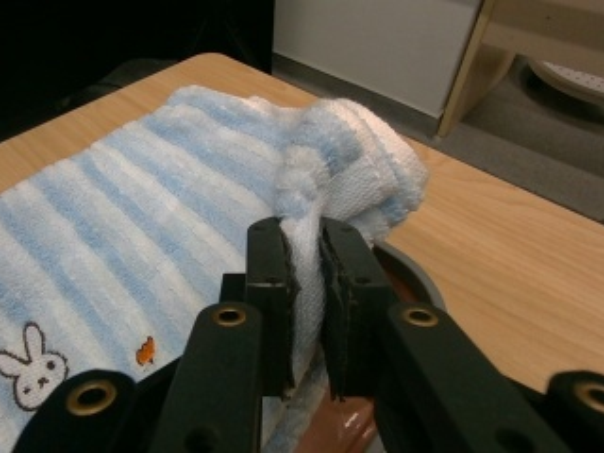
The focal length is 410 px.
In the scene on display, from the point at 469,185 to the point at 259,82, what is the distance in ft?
0.79

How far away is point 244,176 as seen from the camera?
0.553ft

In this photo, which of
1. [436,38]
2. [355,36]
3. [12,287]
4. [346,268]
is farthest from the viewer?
[355,36]

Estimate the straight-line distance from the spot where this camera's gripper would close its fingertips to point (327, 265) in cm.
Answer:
2.2

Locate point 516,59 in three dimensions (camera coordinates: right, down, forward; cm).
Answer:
(88.6, -69.6, 178.5)

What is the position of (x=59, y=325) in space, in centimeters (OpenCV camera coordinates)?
(-8.0, 3.3, 12.8)

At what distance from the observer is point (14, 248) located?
0.14 meters

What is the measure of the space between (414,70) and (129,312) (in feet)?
4.39

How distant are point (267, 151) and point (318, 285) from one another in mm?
93

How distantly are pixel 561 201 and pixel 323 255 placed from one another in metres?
1.33

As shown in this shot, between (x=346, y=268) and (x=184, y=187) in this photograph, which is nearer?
(x=346, y=268)

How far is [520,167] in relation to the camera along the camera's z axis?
4.292ft

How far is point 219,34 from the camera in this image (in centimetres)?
126.1

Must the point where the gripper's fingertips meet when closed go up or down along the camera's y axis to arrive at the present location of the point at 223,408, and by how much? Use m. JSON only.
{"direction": "down", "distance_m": 0.016}

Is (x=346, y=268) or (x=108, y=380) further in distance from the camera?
(x=346, y=268)

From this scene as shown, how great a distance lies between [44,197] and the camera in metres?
0.16

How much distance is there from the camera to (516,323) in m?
0.26

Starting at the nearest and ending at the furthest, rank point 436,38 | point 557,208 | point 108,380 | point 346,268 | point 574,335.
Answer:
point 108,380 < point 346,268 < point 574,335 < point 557,208 < point 436,38

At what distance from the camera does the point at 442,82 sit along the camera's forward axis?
4.185ft

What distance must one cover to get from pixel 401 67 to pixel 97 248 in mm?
1328

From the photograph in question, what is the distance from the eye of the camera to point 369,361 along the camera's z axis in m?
0.08

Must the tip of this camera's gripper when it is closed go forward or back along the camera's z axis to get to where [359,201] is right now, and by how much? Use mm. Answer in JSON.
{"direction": "forward", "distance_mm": 25}

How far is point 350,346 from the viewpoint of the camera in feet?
0.26

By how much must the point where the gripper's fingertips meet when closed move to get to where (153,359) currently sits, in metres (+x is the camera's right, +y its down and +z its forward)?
(-0.041, 0.032, 0.002)

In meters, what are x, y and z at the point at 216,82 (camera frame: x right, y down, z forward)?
(-0.094, -0.157, 0.439)

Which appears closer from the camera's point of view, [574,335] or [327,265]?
[327,265]

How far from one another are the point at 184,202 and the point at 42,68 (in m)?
1.12
